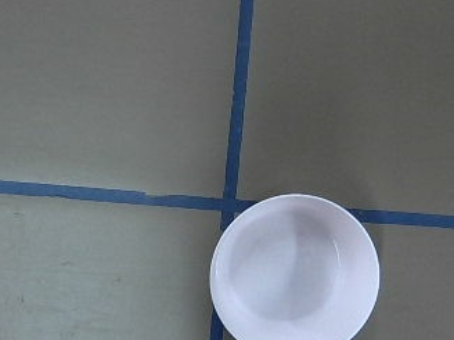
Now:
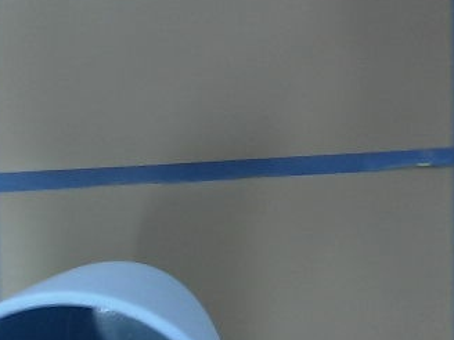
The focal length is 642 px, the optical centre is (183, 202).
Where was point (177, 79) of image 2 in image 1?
out of view
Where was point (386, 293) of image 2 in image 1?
out of view
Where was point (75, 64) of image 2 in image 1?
out of view
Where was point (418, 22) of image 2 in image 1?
out of view
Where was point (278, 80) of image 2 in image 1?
out of view
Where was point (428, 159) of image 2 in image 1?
out of view
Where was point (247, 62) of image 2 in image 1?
out of view
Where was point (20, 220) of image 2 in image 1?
out of view
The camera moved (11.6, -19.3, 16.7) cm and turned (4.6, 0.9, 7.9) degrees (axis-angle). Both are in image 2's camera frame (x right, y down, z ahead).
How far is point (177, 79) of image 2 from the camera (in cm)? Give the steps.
Same point in image 1: out of view, so can't triangulate
Estimated depth ~ 32.5 cm
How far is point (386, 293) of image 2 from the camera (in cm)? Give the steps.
Same point in image 1: out of view, so can't triangulate
Estimated depth ~ 33.1 cm
